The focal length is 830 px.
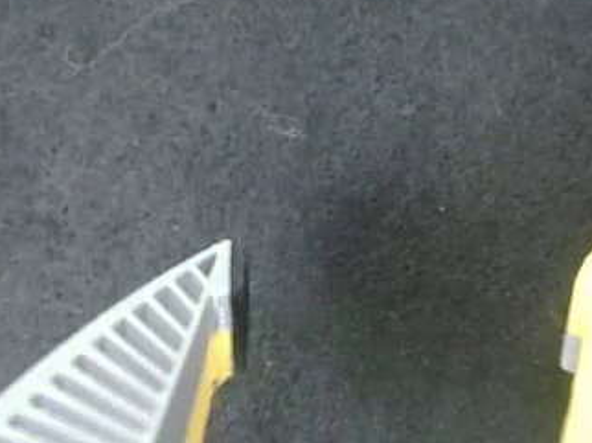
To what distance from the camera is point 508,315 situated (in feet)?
0.489

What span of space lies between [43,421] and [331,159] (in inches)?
2.72

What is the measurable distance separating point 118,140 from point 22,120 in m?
0.017

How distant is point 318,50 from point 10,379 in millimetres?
79

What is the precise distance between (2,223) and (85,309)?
2.1 centimetres

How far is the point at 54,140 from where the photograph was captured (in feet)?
0.469

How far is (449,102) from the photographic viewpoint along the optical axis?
0.467ft

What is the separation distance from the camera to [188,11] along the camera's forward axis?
139 mm

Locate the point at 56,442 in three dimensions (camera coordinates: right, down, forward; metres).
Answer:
(-0.025, 0.023, 0.090)

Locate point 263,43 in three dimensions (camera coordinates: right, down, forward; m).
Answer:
(-0.005, -0.030, 0.140)

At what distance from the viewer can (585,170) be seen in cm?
14.5

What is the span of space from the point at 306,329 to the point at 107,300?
0.115ft

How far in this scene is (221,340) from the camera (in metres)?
0.116

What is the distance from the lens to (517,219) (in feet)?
0.479

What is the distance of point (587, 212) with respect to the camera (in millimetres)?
146

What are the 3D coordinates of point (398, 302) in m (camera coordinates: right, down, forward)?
(0.018, 0.014, 0.148)

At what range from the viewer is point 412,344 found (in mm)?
150
